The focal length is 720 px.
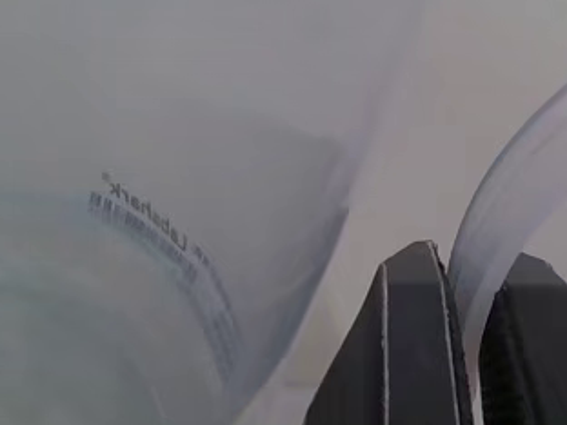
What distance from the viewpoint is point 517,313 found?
70mm

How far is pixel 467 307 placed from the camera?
7.5cm

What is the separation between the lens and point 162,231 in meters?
0.15

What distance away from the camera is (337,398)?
6.7 centimetres

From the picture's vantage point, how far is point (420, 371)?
65 mm

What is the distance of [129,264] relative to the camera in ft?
0.48

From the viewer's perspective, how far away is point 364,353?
0.07m

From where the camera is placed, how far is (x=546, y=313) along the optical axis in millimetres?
70

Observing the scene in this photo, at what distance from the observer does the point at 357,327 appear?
0.241 feet
